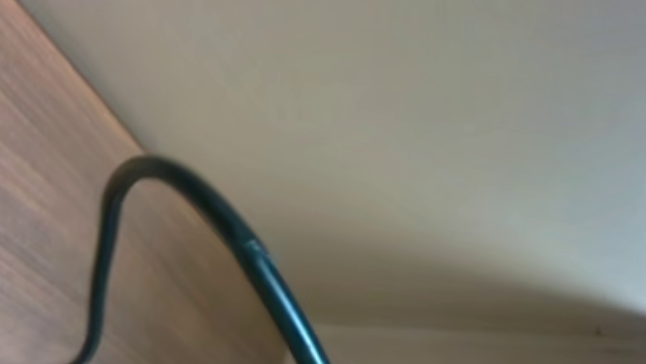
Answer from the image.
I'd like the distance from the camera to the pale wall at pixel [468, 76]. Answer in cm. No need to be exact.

59 cm

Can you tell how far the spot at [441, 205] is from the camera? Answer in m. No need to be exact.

0.78 m

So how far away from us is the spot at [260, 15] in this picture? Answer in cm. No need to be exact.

59 cm

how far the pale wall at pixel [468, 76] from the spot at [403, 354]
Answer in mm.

680 mm

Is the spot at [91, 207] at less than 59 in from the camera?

yes

